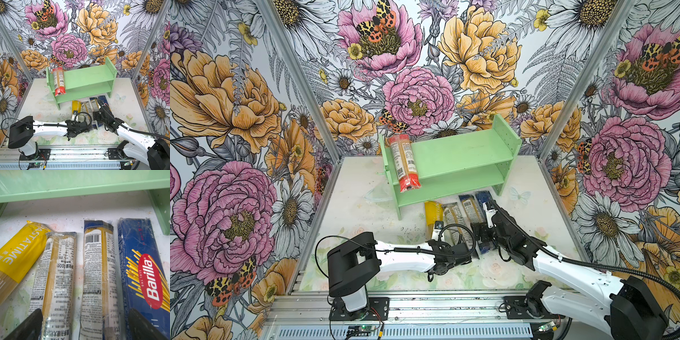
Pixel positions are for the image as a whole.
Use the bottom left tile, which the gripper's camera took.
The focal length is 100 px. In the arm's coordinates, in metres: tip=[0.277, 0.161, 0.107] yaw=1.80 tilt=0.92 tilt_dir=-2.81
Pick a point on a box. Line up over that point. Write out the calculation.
Box: pixel (144, 271)
Going straight down, the gripper lands at: (89, 311)
Error right in the image ≈ 0.095 m
Error up in the image ≈ 0.056 m
Image right, in the arm's axes = (cos(yaw), sin(yaw)) = (cos(1.80), sin(1.80)) = (-0.227, 0.974)
Image up, in the arm's axes = (-sin(yaw), cos(yaw)) = (-0.974, -0.227)
Move = error right * image right + error up * image up = 0.095 * (-0.227, 0.974) + 0.056 * (-0.974, -0.227) = (-0.076, 0.080) m
New position = tip + move = (0.277, 0.161) + (-0.076, 0.080) = (0.201, 0.241) m
Length of the move = sqrt((-0.076)^2 + 0.080^2) = 0.110 m
Lined up to begin with (within 0.02 m)? 0.110 >= 0.02, so no
